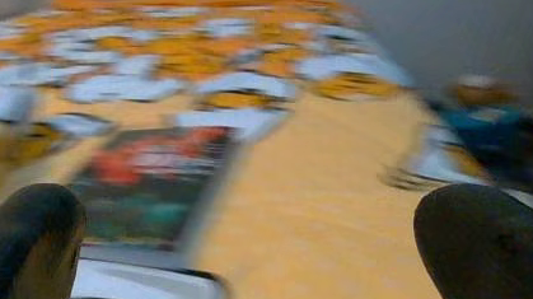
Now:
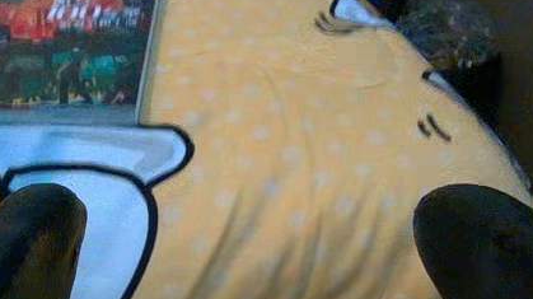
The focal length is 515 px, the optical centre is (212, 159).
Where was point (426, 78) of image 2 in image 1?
hidden
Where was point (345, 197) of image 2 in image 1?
out of view
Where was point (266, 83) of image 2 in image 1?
[317, 238]
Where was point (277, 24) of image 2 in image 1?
[347, 178]
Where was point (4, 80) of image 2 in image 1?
hidden
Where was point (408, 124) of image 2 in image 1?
hidden
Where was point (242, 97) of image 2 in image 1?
[288, 251]
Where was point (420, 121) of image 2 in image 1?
hidden
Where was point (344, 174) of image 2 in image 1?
out of view
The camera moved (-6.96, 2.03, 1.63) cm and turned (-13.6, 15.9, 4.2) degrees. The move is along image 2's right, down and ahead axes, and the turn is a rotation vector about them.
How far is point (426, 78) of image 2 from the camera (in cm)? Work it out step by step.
Same point in image 1: hidden, so can't triangulate
Estimated depth: about 41.4 cm
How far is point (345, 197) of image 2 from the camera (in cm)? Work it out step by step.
Same point in image 1: out of view, so can't triangulate
Estimated depth: about 31.6 cm
